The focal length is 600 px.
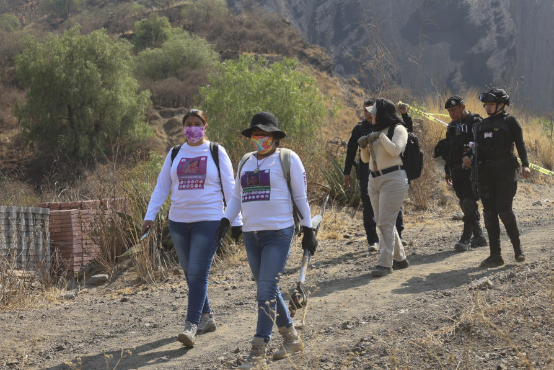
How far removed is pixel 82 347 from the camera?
16.7 ft

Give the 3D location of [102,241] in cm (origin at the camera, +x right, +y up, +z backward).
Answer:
(-261, -84, -897)

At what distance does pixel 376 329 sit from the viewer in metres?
4.45

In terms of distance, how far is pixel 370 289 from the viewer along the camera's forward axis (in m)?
5.86

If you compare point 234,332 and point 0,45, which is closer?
point 234,332

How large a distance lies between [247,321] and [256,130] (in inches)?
82.8

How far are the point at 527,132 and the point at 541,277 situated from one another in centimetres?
1356

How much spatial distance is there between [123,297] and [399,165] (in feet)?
11.9

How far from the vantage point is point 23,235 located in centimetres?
855

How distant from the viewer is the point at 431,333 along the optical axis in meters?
4.10

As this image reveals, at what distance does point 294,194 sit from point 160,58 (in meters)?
39.3

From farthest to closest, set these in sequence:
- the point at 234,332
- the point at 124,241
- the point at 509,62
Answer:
1. the point at 509,62
2. the point at 124,241
3. the point at 234,332

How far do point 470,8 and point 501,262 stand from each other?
204ft

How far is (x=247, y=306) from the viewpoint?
19.9 ft

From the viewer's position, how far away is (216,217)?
4649mm

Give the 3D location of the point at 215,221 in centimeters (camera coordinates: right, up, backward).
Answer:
(-48, -28, -464)

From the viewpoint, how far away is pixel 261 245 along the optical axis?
160 inches

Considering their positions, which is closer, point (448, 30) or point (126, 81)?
point (126, 81)

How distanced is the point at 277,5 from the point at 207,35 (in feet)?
88.1

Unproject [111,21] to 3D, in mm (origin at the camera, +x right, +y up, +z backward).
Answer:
(-16349, 16102, -58889)

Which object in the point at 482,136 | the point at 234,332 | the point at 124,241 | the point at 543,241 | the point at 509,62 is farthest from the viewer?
the point at 509,62

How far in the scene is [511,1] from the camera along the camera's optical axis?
6131 cm

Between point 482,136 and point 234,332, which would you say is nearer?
point 234,332
